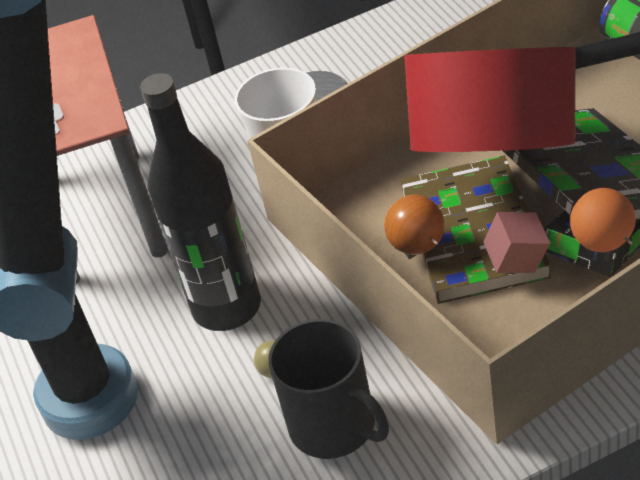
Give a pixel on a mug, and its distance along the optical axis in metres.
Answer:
(334,407), 1.130 metres

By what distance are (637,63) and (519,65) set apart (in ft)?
1.234

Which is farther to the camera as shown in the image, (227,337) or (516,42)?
(516,42)

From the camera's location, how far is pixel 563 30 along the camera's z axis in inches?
60.26

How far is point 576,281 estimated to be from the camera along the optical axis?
128.3 centimetres

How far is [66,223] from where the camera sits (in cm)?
146.8

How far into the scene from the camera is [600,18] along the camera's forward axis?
1.499 m

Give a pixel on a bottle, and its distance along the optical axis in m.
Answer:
[198,216], 1.196 m

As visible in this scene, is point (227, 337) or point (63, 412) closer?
point (63, 412)

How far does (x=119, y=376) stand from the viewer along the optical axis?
4.092 ft

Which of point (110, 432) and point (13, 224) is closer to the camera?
point (13, 224)

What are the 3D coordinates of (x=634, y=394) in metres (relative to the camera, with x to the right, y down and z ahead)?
(0.295, 0.145, 1.180)

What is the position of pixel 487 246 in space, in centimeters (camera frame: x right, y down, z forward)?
(17.1, 0.7, 128.3)

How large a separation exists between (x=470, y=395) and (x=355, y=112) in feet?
1.271

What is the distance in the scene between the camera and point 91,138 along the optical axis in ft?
4.125

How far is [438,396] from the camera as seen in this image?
121.4 centimetres

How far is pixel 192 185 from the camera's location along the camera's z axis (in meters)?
1.177

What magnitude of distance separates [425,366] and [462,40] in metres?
0.415
